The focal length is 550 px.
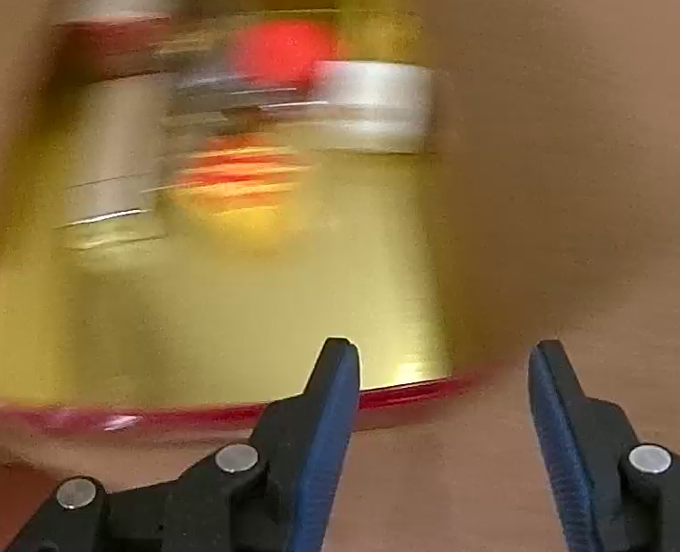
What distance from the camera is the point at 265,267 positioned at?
0.737 feet

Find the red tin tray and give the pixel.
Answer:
[415,393]

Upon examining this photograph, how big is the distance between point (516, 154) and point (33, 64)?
28.7cm

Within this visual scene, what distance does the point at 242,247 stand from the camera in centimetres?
22.8

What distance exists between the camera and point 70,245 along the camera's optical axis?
229mm

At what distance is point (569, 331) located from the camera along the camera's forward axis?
0.706 feet

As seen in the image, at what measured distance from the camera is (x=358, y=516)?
0.615 feet

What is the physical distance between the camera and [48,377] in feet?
0.672

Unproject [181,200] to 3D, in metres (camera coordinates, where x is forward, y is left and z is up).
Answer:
(0.238, 0.071, 0.032)

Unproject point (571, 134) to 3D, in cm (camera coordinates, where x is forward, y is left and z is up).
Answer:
(26.1, -11.9, 7.3)

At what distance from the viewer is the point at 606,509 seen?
0.068 metres

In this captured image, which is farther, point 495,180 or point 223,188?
point 495,180

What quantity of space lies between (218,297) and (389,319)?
0.068 metres

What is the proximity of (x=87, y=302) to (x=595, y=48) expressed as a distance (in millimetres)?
312

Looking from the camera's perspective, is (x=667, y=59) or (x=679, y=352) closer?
(x=679, y=352)

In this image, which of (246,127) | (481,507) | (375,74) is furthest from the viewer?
(246,127)

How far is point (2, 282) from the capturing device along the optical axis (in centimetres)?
22.3

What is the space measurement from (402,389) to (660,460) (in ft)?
0.402
